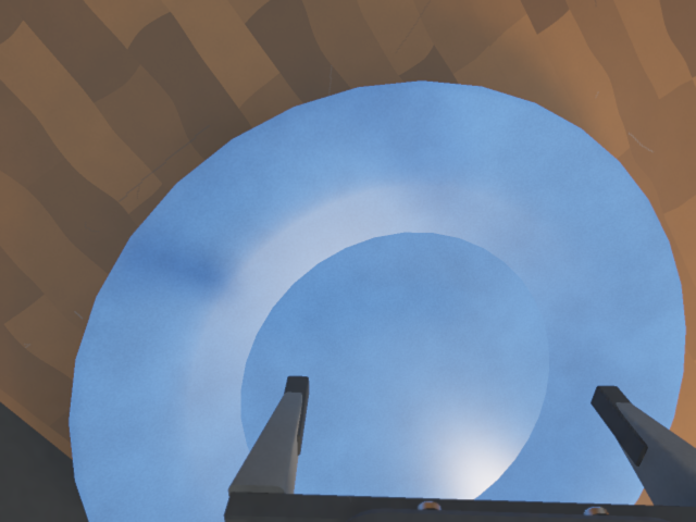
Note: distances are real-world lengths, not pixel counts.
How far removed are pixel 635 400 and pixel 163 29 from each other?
0.244 m

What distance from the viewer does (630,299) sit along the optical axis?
0.171m

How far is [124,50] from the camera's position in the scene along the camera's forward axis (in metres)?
0.130

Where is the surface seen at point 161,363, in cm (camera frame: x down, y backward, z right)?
(3.6, -13.8, -6.5)

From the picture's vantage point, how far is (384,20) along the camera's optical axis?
145 millimetres

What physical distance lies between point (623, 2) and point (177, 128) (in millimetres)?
184

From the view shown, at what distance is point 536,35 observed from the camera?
15.8 cm

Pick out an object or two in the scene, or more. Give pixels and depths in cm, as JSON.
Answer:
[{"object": "plate", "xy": [393, 307], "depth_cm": 16.3}]

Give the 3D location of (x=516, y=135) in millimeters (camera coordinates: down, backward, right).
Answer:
(-45, -142, 60)

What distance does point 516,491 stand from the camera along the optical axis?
0.629ft

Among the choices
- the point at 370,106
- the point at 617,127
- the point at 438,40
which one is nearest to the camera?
the point at 370,106

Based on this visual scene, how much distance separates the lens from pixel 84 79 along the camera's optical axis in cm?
12.9

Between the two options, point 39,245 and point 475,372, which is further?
point 475,372

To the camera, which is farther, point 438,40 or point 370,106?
point 438,40

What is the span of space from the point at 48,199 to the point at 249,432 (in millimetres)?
113

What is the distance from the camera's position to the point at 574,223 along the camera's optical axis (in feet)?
0.528

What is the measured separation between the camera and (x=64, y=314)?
142 millimetres
